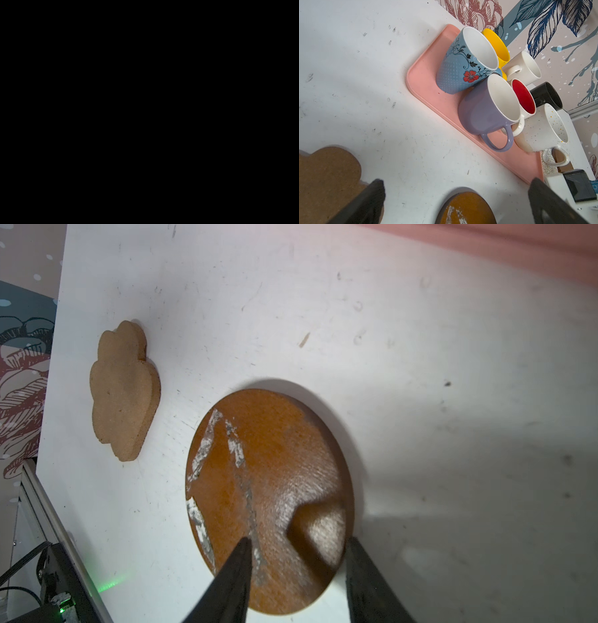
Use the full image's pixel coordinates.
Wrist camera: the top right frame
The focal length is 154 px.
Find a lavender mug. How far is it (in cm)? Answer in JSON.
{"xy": [486, 110], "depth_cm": 24.6}
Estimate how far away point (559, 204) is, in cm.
7.1
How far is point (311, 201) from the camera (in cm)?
13.5
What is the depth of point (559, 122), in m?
0.374
